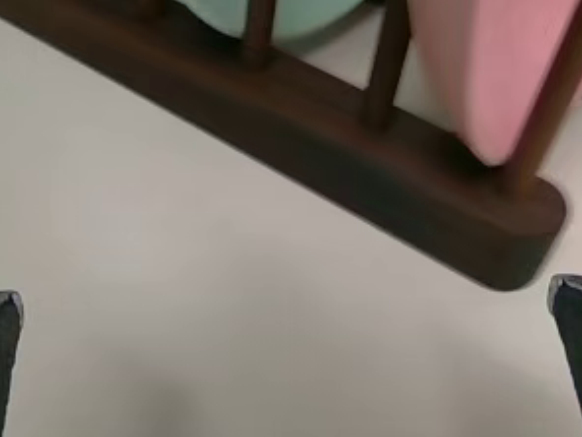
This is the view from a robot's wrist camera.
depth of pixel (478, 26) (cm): 14
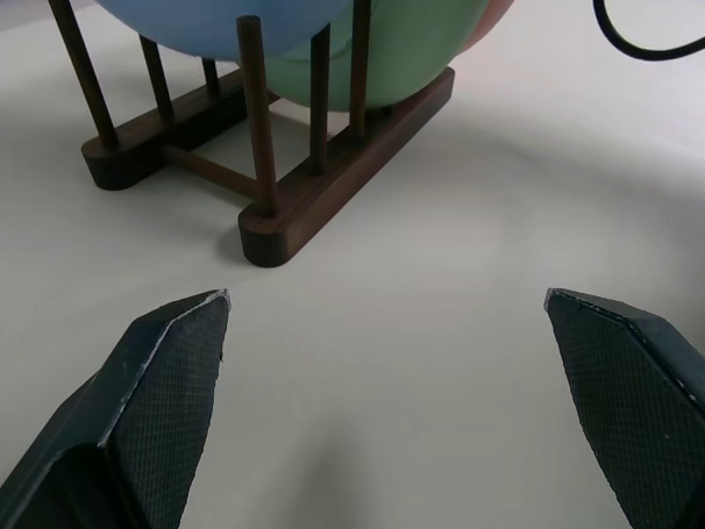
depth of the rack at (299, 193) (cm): 22
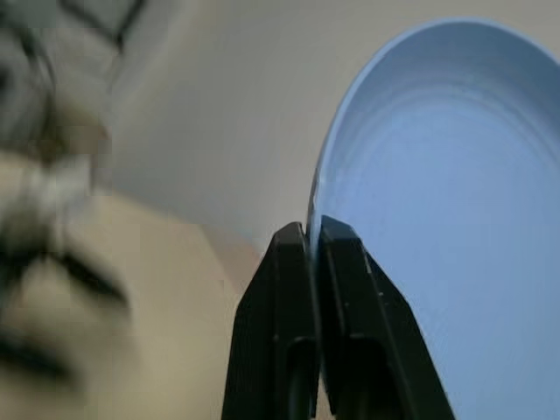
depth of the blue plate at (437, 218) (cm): 13
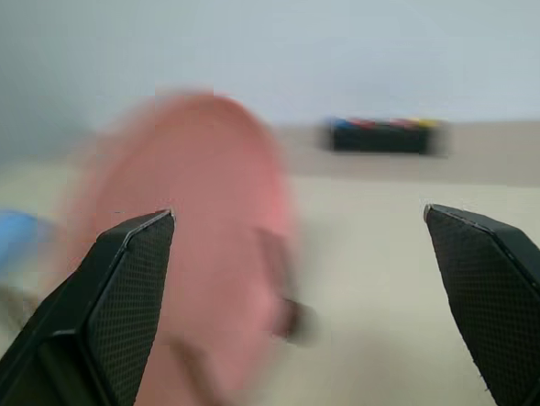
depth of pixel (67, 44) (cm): 81
